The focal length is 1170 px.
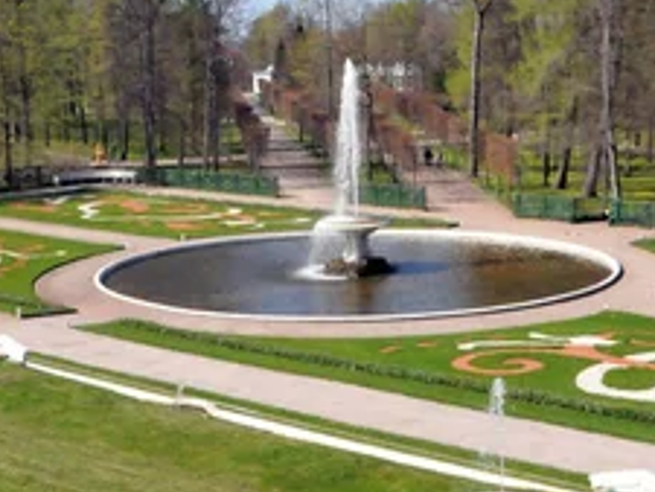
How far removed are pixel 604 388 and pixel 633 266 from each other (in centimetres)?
1571

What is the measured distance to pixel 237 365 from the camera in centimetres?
2953

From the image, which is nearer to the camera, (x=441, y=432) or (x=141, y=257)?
(x=441, y=432)

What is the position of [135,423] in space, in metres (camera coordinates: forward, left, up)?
(24.17, 3.77, -3.47)

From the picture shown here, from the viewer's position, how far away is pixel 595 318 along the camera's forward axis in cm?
3309

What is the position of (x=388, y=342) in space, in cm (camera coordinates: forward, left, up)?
(3119, -163, -248)

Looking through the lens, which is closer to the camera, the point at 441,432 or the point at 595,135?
the point at 441,432

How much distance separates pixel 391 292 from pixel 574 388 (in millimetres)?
12342

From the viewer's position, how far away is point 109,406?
2543 cm

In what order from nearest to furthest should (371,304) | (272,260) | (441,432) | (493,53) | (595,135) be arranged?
(441,432), (371,304), (272,260), (595,135), (493,53)

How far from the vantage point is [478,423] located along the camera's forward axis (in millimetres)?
24128

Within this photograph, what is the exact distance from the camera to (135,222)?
54.3m

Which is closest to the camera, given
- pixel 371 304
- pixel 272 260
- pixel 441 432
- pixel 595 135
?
pixel 441 432

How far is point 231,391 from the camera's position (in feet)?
88.9

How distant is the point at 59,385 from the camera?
88.4 ft

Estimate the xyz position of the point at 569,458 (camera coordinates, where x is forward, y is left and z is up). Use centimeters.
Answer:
(2197, -448, -390)

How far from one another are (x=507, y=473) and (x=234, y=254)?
2597 cm

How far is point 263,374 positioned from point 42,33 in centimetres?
4932

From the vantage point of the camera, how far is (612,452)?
22.1m

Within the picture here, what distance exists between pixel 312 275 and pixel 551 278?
8.22 m

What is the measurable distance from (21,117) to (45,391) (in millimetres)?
49247

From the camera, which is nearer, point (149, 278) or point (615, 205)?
point (149, 278)

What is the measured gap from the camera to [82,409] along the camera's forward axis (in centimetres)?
2528
